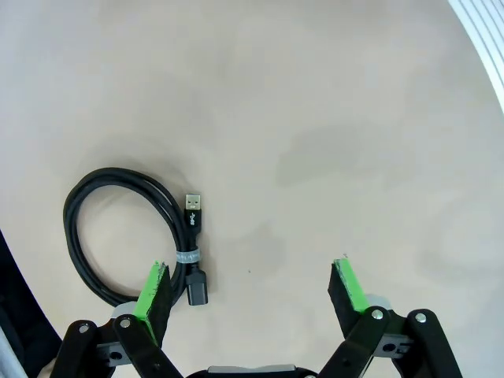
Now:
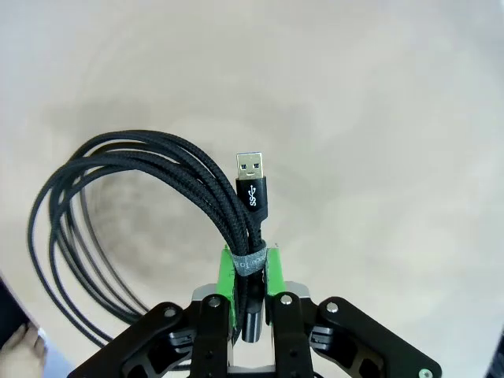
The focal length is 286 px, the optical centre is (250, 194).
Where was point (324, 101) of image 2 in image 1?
[266, 146]
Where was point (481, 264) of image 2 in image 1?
[476, 279]
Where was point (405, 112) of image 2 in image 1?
[346, 141]
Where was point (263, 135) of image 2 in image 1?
[219, 181]
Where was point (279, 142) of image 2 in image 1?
[233, 186]
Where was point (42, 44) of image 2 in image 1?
[57, 123]
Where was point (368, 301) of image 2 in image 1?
hidden
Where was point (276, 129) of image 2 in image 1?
[229, 175]
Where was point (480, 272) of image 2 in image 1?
[477, 287]
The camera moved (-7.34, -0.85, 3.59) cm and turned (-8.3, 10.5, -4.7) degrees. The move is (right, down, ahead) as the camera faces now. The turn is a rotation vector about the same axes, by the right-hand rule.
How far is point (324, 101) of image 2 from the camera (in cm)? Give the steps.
Same point in image 1: (266, 146)
Lens distortion: too large to triangulate
Depth ≈ 18.0 cm
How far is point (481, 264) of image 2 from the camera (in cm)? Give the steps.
Same point in image 1: (476, 279)
Lens distortion: too large to triangulate
Depth ≈ 23.9 cm
